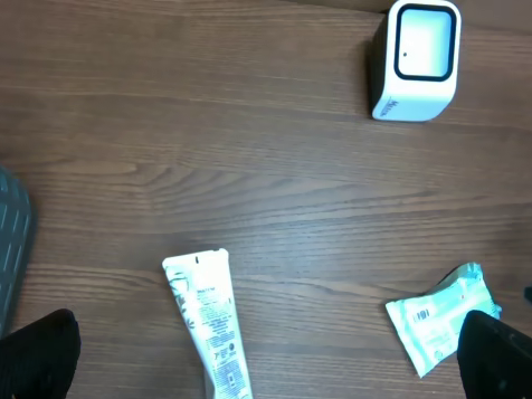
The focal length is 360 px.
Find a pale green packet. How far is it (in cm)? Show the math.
Position in the image: (426, 316)
Endpoints: (401, 341), (491, 296)
Size in pixels = √((491 − 401)² + (341 − 296)²) = 101 px
Physical size ≈ 11.7 cm
Distance from the camera = focal length × physical size ÷ size in pixels = 360 × 11.7 ÷ 101 = 41.7 cm
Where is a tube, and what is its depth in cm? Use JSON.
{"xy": [198, 269], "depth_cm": 38.7}
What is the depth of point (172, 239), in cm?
41.8
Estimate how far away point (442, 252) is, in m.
0.446
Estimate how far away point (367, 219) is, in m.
0.446
